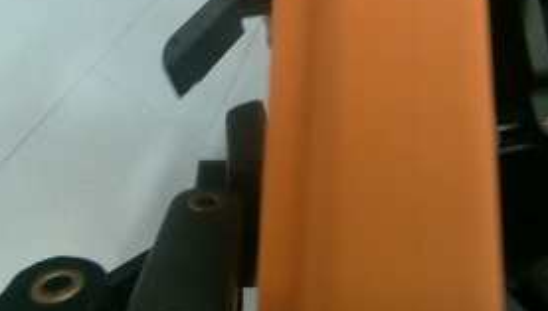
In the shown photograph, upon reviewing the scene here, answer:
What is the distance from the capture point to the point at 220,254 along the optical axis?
0.07 metres

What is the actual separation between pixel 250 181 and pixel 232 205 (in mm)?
13

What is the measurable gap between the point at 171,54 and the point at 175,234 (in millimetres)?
105

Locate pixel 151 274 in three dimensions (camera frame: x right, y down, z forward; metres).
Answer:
(-0.019, 0.018, 0.064)

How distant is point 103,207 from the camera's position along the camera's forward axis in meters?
0.23

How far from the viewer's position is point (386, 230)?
0.164 ft

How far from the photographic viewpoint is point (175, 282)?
62 millimetres

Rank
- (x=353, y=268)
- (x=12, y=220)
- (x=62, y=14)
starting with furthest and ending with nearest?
(x=62, y=14) > (x=12, y=220) > (x=353, y=268)

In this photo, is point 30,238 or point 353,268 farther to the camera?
point 30,238

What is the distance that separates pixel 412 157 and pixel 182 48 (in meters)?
0.13

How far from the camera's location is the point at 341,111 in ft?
0.18

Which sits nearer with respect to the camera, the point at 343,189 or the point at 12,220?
the point at 343,189

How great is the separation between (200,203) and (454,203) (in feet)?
0.17

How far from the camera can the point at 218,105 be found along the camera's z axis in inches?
13.63

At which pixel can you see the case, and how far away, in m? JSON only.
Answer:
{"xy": [378, 175], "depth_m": 0.052}

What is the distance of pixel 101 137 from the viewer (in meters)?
0.26

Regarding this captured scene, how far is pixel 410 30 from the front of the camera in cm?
5.6

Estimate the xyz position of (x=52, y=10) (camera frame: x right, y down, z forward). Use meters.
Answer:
(-0.155, -0.101, 0.294)
